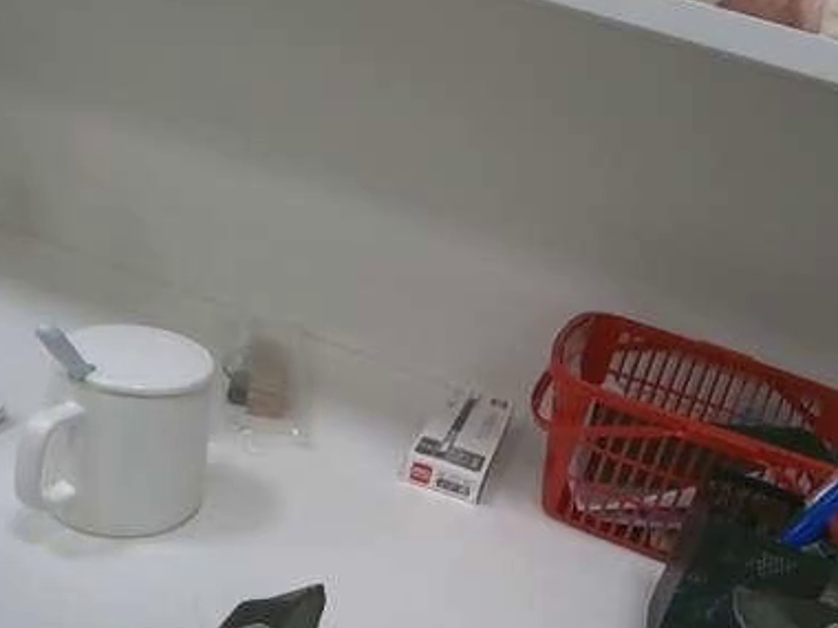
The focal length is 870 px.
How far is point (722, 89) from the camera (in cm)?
64.6
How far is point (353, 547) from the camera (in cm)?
53.8
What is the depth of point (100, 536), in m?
0.483
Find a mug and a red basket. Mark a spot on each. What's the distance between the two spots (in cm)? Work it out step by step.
Mug: at (131, 430), depth: about 46.0 cm
Red basket: at (720, 450), depth: about 55.1 cm
Offset in the image plane: about 33.9 cm
Depth offset = 55.1 - 46.0 = 9.1 cm
Total distance = sqrt(offset in the image plane^2 + depth offset^2) = sqrt(33.9^2 + 9.1^2) = 35.1 cm
